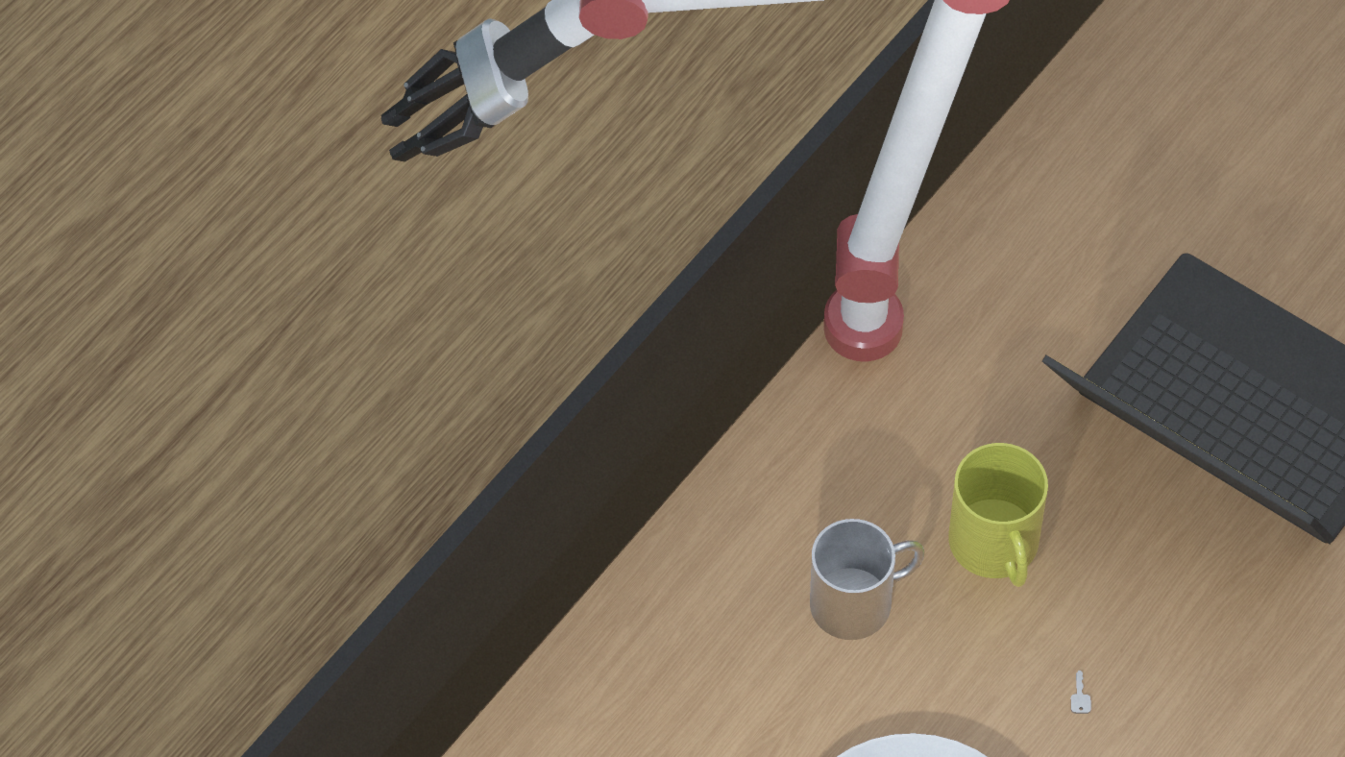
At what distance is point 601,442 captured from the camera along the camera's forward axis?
3455 mm

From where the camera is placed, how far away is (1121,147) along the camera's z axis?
3.688 meters

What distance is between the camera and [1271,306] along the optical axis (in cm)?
356.6

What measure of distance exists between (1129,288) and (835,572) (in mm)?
464

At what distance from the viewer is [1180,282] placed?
11.756ft

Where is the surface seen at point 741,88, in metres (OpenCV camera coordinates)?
(0.097, -0.411, 4.817)

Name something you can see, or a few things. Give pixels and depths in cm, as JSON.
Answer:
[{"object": "key", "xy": [1080, 697], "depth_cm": 334.8}, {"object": "laptop", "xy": [1232, 392], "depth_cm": 351.4}]

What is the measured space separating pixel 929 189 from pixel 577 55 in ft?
3.521

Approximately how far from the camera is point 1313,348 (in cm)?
353.9

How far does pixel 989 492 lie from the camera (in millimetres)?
3450

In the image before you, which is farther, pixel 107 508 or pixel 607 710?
pixel 107 508

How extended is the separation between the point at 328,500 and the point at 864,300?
1.239 m

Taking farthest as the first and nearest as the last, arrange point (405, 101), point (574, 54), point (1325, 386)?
1. point (574, 54)
2. point (1325, 386)
3. point (405, 101)

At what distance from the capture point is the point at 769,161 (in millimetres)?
4752

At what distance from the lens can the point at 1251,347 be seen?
354.1cm

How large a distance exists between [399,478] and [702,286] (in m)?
1.143

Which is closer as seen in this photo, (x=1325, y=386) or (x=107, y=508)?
(x=1325, y=386)

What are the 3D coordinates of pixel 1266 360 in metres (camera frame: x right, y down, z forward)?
(0.618, -0.018, 3.533)
